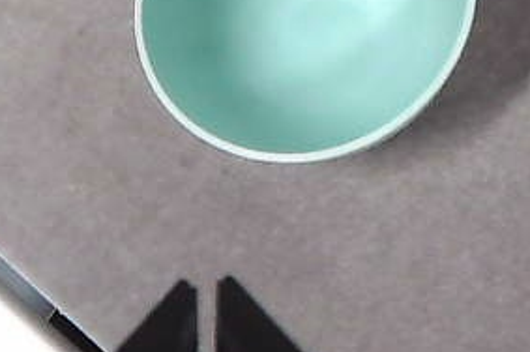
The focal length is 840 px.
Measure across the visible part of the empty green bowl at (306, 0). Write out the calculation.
Real span ≈ 11.3 cm
Edge pixels: (135, 0), (476, 0)
Span in the image = 476 − 135 = 341 px
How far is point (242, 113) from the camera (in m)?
0.32
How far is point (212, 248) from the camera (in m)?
0.33
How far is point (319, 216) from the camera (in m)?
0.33
